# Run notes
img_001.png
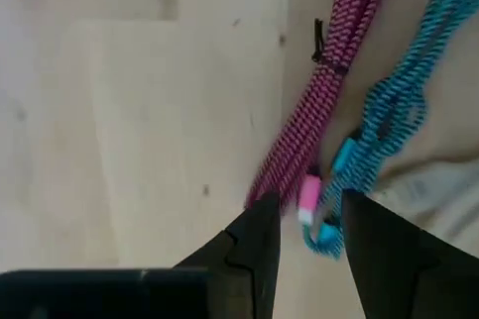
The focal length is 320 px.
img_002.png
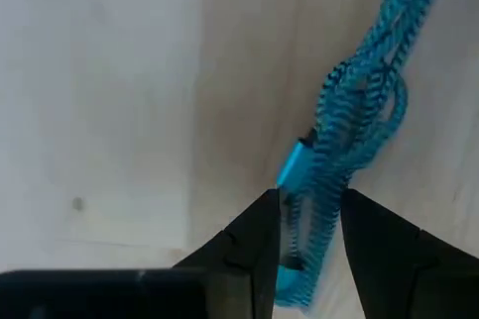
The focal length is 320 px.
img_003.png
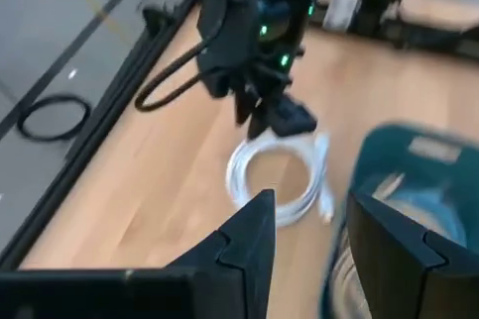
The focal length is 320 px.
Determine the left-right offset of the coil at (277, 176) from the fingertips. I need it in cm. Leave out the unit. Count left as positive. 1.5
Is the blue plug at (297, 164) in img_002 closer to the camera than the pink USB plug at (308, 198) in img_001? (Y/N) Y
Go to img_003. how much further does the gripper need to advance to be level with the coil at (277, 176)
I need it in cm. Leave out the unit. 35.3
